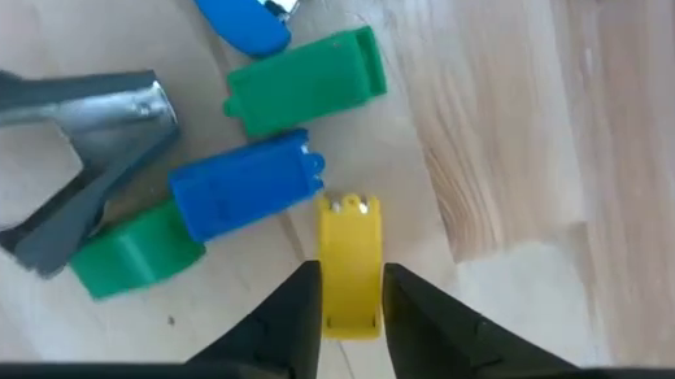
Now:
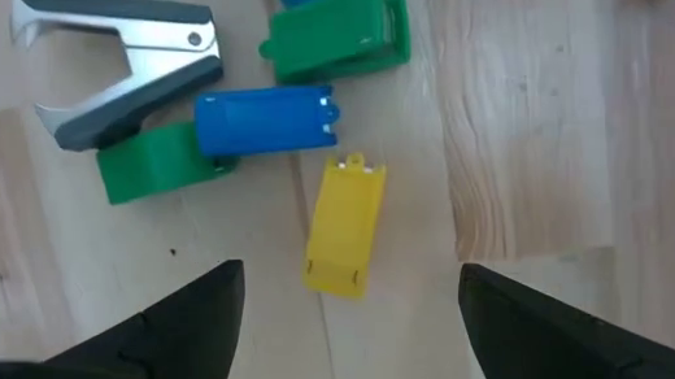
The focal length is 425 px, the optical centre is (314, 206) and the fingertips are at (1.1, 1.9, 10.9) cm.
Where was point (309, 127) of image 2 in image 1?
[296, 182]
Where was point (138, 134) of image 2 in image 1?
[105, 223]
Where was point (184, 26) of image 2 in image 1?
[128, 97]
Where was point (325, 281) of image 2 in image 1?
[345, 330]
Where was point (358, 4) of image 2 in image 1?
[337, 61]
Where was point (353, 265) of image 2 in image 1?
[369, 311]
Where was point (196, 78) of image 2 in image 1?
[154, 147]
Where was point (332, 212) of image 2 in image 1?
[339, 262]
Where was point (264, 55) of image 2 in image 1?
[228, 114]
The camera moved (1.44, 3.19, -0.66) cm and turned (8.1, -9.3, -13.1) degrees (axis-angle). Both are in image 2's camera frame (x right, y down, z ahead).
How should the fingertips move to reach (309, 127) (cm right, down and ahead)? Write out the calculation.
Match in image 1: (296, 182)
Lens distortion: small
Without the rotation = (296, 182) rotated by (-8.1, 9.3, 13.1) degrees = (364, 246)
Disparity in y = 246 - 127 = 119 px
Pixels from centre = 246 - 206 = 40 px
Depth = (focal length · move down - pixels from centre · move ahead) / disparity = (425 · 3.19 - 40 · (-0.66)) / 119 = (1355.75 - (-26.4)) / 119 = 1382.15 / 119 = 11.6 cm
Right of the camera = (x - centre x) · depth / focal length = (309 - 314) · 11.6 / 425 = -0.1 cm
Down from the camera = (y - centre y) · depth / focal length = (127 - 206) · 11.6 / 425 = -2.2 cm
Offset = (right, down, depth) - fingertips = (-0.1, -2.2, 11.6) - (1.1, 1.9, 10.9) = (-1.2, -4.1, 0.7) cm
Between the fingers? no
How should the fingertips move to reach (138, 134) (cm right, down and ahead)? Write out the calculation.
Match in image 1: (105, 223)
Lens distortion: small
Without the rotation = (105, 223) rotated by (-8.1, 9.3, 13.1) degrees = (178, 243)
Disparity in y = 243 - 134 = 109 px
Pixels from centre = 243 - 206 = 37 px
Depth = (focal length · move down - pixels from centre · move ahead) / disparity = (425 · 3.19 - 37 · (-0.66)) / 109 = (1355.75 - (-24.42)) / 109 = 1380.17 / 109 = 12.7 cm
Right of the camera = (x - centre x) · depth / focal length = (138 - 314) · 12.7 / 425 = -5.3 cm
Down from the camera = (y - centre y) · depth / focal length = (134 - 206) · 12.7 / 425 = -2.2 cm
Offset = (right, down, depth) - fingertips = (-5.3, -2.2, 12.7) - (1.1, 1.9, 10.9) = (-6.4, -4.1, 1.8) cm
Between the fingers? no
